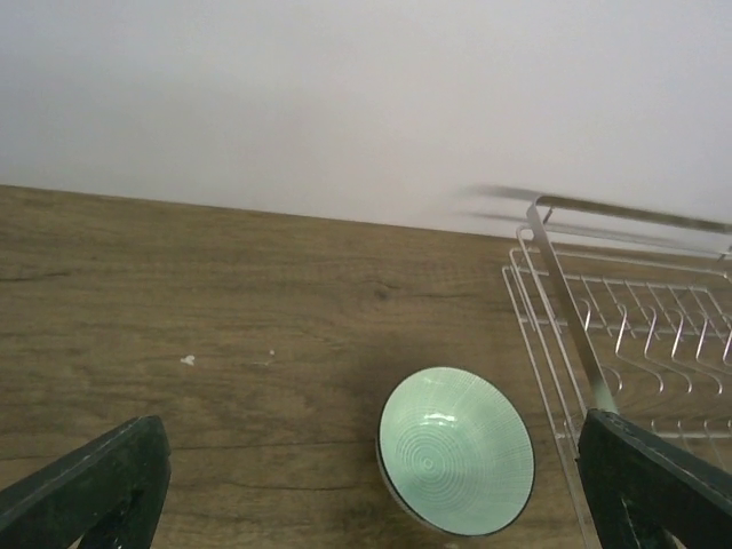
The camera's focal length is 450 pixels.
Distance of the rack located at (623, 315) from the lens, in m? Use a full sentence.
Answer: The rack located at (623, 315) is at a depth of 0.500 m.
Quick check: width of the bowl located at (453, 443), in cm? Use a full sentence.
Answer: The width of the bowl located at (453, 443) is 11.0 cm.
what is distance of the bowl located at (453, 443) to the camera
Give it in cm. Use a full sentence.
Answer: The estimated depth of the bowl located at (453, 443) from the camera is 34.1 cm.
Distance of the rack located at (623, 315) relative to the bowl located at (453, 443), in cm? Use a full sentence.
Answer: Taking depth into account, the bowl located at (453, 443) and the rack located at (623, 315) are 28.5 cm apart.
